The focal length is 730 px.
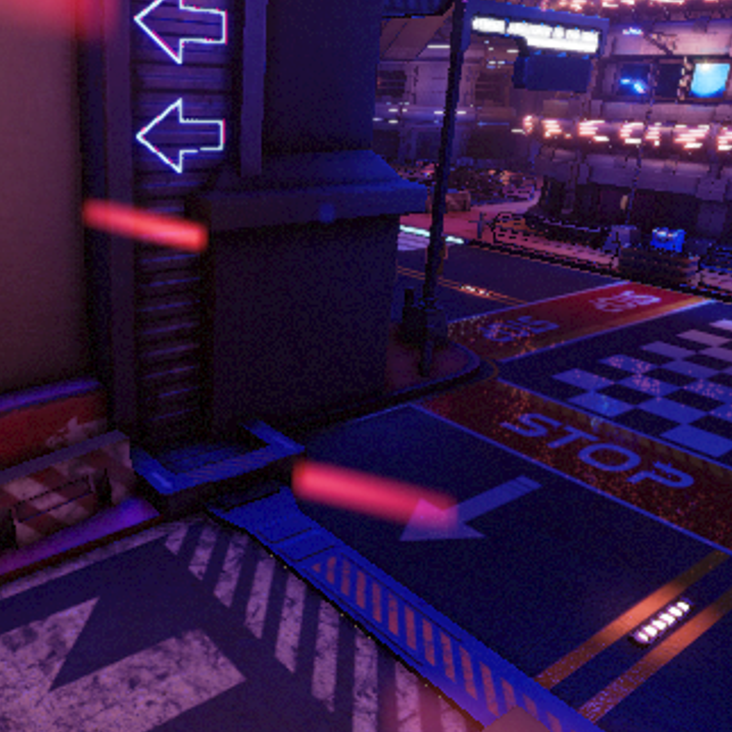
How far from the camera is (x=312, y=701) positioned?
719 centimetres

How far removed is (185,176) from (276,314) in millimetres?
2687

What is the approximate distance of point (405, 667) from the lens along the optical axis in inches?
307

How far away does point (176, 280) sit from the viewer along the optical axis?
10454 millimetres

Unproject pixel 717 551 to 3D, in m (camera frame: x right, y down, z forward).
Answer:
(4.51, 2.43, 10.67)

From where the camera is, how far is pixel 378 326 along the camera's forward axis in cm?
1340

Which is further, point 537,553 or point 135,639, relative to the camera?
point 537,553

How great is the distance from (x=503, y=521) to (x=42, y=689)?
644cm

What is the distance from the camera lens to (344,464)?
1172cm

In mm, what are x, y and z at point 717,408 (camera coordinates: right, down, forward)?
(6658, 783, 15635)

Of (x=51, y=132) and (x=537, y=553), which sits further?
(x=537, y=553)

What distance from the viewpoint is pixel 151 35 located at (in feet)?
29.6

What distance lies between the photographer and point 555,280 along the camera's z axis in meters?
25.1

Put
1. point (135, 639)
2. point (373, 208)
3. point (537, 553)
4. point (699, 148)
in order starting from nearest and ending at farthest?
point (135, 639)
point (537, 553)
point (373, 208)
point (699, 148)

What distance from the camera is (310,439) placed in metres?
12.4

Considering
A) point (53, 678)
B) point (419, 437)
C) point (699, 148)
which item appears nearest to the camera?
point (53, 678)

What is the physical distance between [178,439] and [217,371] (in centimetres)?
134

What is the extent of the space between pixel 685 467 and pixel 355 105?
7.99 metres

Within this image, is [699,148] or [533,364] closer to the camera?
[533,364]

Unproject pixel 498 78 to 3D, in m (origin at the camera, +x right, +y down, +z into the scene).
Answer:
(10.30, -23.42, 60.95)

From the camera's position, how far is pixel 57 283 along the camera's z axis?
9.70m

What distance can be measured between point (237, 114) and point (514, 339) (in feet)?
34.4

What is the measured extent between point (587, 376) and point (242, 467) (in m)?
9.08
